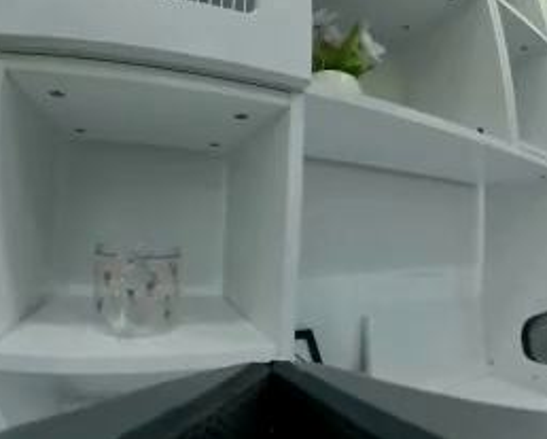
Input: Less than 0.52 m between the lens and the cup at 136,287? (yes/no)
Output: yes
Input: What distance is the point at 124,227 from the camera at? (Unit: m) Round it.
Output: around 0.45 m
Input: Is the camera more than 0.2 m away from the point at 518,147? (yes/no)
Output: yes
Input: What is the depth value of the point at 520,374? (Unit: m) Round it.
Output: around 0.66 m
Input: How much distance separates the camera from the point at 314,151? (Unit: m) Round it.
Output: around 0.55 m
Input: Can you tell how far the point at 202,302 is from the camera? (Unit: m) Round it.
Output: around 0.45 m
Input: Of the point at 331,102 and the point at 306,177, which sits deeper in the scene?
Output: the point at 306,177
